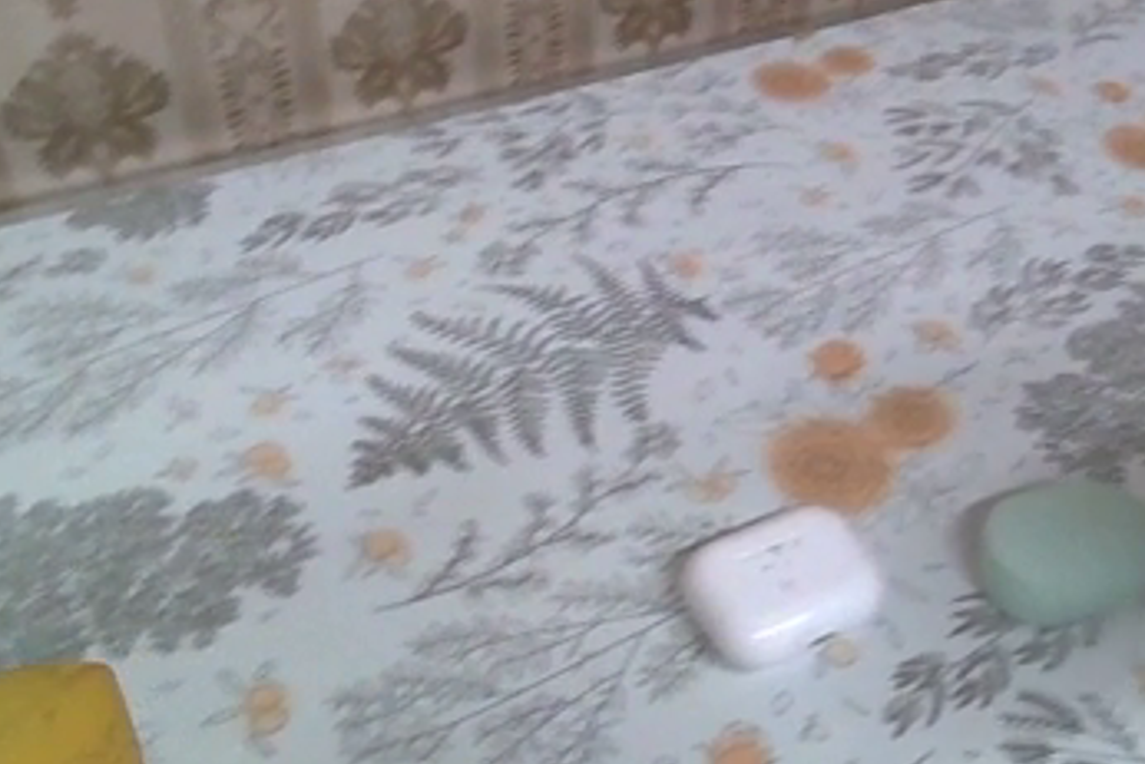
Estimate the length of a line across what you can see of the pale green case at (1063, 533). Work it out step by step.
True size ≈ 4.7 cm
Edge pixels: (1050, 479), (1085, 620)
Size in the image = sqrt((1085 - 1050)^2 + (620 - 479)^2) = 145 px
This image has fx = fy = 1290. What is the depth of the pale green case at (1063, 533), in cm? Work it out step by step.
Depth = focal length * true size / size in the image = 1290 * 4.7 / 145 = 41.8 cm
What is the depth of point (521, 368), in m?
0.485
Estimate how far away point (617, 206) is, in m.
0.572
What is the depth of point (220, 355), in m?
0.477
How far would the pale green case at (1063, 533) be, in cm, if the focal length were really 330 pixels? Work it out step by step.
Depth = focal length * true size / size in the image = 330 * 4.7 / 145 = 10.7 cm
